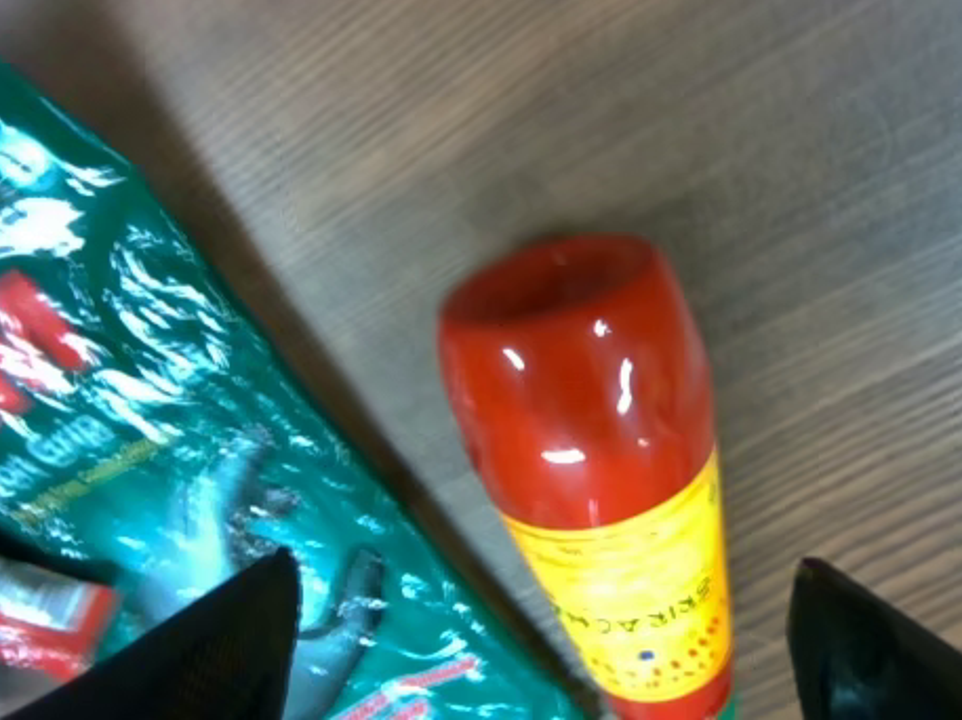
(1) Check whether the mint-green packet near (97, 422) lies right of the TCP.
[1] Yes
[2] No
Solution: 2
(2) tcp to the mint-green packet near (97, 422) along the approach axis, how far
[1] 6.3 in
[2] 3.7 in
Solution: 2
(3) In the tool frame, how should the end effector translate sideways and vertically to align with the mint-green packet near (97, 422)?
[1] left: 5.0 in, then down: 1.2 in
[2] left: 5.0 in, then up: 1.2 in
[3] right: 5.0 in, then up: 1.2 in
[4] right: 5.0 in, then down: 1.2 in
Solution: 1
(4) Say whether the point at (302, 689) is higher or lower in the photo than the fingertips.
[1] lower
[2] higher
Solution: 1
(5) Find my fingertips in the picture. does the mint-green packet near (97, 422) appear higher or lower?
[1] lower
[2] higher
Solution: 2
